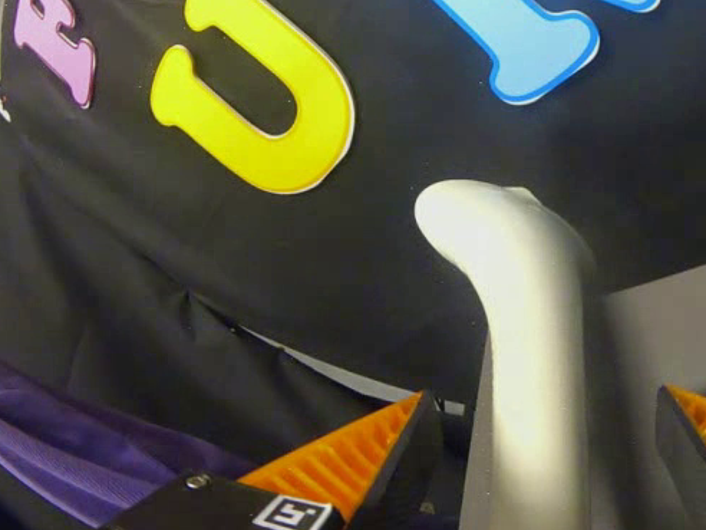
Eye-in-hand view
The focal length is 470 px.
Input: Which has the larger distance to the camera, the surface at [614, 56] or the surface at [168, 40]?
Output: surface at [168, 40]
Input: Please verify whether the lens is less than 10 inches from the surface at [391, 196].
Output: No.
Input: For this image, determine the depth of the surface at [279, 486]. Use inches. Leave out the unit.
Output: 4.0
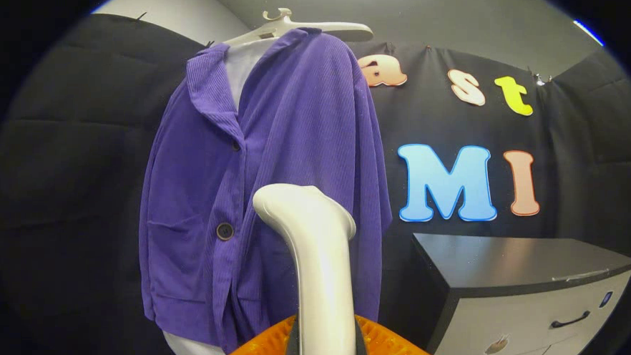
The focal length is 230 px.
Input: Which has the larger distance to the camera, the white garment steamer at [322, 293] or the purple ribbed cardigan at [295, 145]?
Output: purple ribbed cardigan
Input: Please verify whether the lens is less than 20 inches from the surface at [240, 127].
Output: Yes.
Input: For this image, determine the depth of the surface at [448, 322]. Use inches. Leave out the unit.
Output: 7.7
